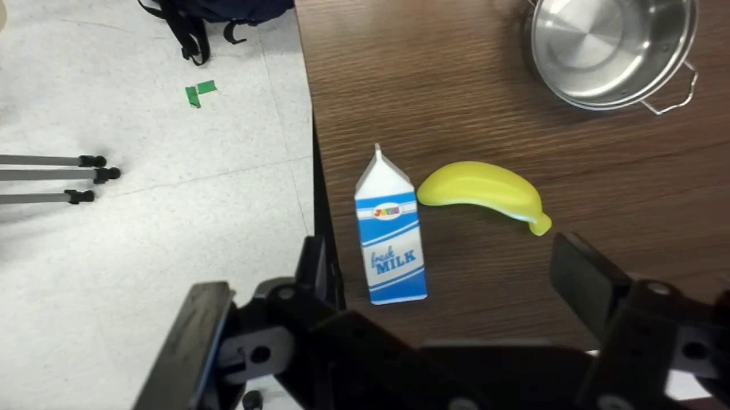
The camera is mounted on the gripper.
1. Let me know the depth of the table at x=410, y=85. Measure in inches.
12
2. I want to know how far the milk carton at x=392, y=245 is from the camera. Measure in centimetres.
28
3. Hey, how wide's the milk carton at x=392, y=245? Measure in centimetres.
4
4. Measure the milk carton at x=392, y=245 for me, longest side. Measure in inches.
4
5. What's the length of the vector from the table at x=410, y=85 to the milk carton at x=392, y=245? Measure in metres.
0.11
